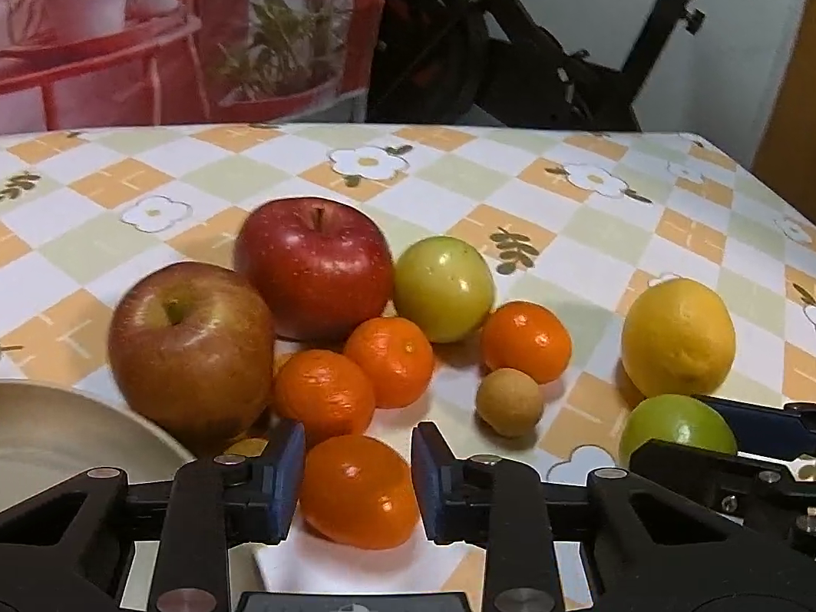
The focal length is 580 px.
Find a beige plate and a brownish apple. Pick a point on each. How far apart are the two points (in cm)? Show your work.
Beige plate: at (10, 439), depth ~ 19.5 cm
Brownish apple: at (189, 349), depth ~ 19.0 cm
Difference across the image ~ 9.0 cm
Depth difference = 19.5 - 19.0 = 0.5 cm
Straight-line distance = sqrt(difference across the image**2 + depth difference**2) = sqrt(9.0**2 + 0.5**2) = 9.0 cm
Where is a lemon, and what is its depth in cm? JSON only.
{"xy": [679, 339], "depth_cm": 22.3}
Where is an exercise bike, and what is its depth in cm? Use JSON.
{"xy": [432, 65], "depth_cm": 137.9}
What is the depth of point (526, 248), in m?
0.353
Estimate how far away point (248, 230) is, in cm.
24.3
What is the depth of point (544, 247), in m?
0.355
